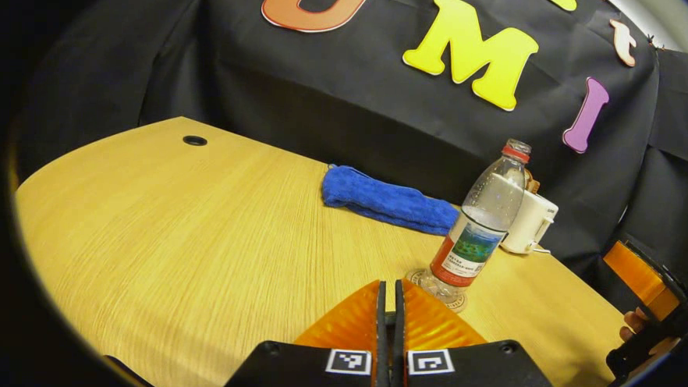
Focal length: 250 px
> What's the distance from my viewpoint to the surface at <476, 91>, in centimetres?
The range from the camera to the surface at <476, 91> is 51.5 centimetres.
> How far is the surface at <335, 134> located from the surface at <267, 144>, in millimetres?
The surface at <335, 134> and the surface at <267, 144> are 179 millimetres apart.
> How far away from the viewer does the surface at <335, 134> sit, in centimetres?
From the viewpoint of this photo, the surface at <335, 134> is 57.5 centimetres away.
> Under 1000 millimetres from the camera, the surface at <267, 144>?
Yes.
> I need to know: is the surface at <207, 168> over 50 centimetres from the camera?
No.
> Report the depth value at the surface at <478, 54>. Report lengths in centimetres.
The depth of the surface at <478, 54> is 47.9 centimetres.
